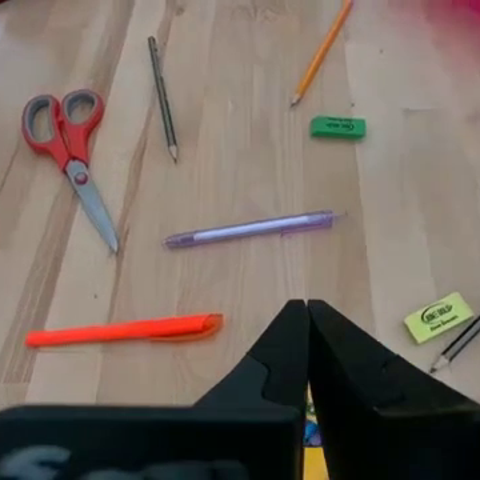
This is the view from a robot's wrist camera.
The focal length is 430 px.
If the camera turned toward the scissors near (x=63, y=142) and badly overshot, from which edge of the view would the scissors leave, right or left? Answer: right
In an unaltered print of this photo, which half, right or left, should you tell a friend to check for the scissors? Answer: left
